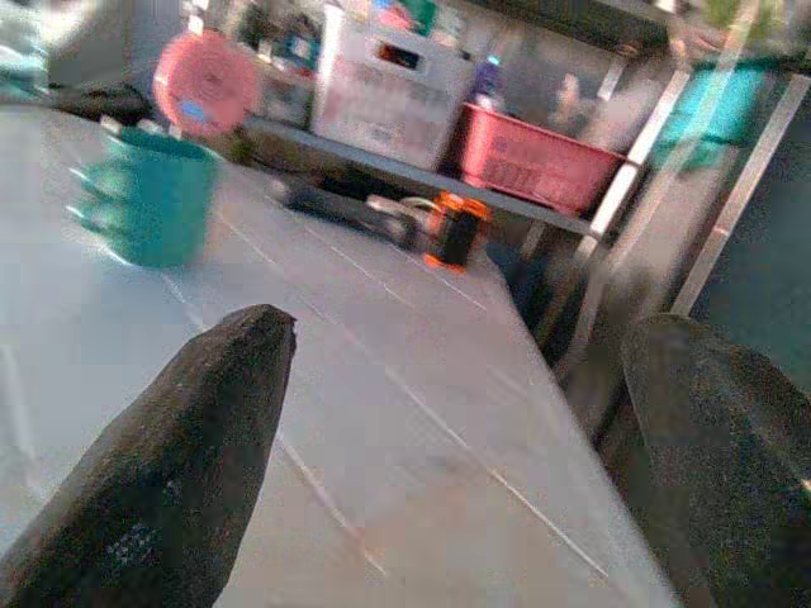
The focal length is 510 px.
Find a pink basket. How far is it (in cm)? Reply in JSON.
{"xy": [532, 160], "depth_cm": 86.8}
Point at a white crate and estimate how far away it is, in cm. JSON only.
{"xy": [387, 82], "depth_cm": 81.8}
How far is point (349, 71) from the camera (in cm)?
81.2
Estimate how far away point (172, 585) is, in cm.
6.0
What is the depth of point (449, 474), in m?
0.291
